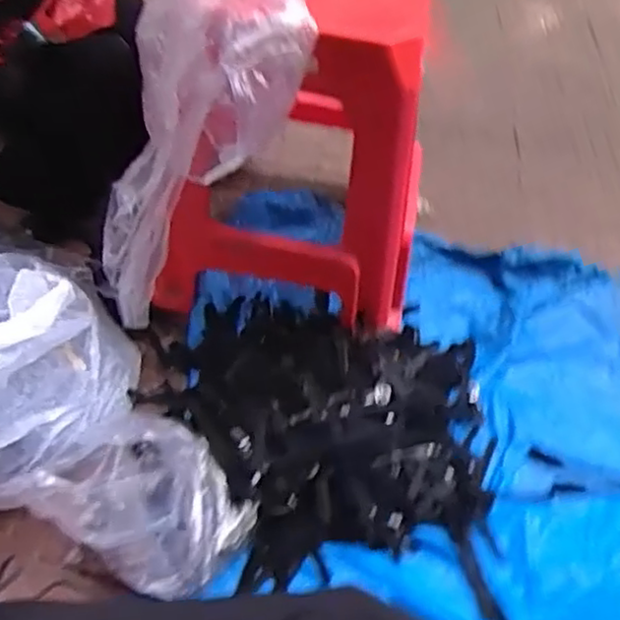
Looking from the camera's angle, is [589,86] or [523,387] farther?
[589,86]

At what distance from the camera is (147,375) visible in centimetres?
106.8

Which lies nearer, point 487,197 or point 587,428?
point 587,428

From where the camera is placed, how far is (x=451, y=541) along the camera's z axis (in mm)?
906

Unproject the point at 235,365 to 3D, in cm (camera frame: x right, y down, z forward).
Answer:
(-10.7, 7.8, 99.1)

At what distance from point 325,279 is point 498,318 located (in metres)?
0.328

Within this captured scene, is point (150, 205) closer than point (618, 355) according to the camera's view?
Yes

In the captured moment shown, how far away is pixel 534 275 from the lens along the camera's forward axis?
116.7 cm

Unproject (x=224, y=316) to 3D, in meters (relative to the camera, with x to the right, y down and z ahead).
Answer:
(-0.132, 0.009, 1.064)

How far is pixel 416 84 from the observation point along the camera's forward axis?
2.597 ft

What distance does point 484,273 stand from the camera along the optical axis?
1.181m

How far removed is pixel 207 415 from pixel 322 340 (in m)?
0.188

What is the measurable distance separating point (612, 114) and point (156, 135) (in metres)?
1.418

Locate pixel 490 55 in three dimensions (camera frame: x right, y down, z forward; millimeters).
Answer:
(458, -644, 1673)

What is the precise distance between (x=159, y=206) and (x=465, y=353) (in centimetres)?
53.8

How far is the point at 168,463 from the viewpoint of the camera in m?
0.767

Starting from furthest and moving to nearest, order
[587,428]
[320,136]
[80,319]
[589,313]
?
[320,136] → [589,313] → [587,428] → [80,319]

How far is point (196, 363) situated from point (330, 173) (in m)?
0.532

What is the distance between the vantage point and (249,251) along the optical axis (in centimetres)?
97.2

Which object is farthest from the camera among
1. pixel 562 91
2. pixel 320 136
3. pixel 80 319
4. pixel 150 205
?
pixel 562 91

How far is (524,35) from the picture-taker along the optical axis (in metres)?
1.756

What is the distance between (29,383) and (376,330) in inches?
20.21

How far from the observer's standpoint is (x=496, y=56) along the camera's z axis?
1.685m
